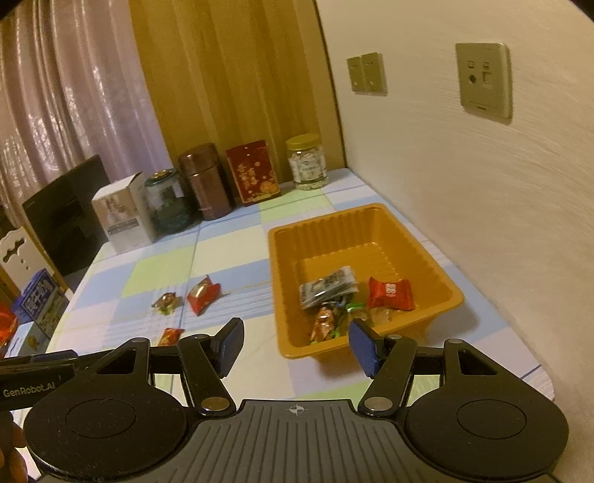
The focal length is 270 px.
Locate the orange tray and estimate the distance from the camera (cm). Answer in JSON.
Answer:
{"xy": [451, 286], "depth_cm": 28.8}

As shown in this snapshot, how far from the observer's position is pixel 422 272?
35.0 centimetres

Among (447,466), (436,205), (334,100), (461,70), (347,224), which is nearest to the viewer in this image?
(447,466)

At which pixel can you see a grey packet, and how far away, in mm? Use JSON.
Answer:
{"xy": [329, 286], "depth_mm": 376}

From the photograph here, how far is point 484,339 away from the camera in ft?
0.95

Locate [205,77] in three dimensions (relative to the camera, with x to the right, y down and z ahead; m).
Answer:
(-0.241, -0.487, 0.610)

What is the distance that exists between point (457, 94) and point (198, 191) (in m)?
0.63

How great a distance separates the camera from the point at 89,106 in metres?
1.15

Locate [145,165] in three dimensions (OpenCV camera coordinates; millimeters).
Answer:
(-913, -565, 1456)

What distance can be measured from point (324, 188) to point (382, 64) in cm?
38.2

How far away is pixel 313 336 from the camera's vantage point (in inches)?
13.32

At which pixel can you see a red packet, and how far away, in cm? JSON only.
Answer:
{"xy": [390, 294], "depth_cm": 36.0}

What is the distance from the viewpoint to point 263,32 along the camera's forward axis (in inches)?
22.24

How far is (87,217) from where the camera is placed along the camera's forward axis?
0.79m

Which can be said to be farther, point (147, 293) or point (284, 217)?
point (284, 217)

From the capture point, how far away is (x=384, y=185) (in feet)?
2.00

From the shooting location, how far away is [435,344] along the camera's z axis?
307 mm

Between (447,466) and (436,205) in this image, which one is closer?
(447,466)

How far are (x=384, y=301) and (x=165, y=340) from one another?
336mm

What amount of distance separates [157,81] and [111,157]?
1.10m
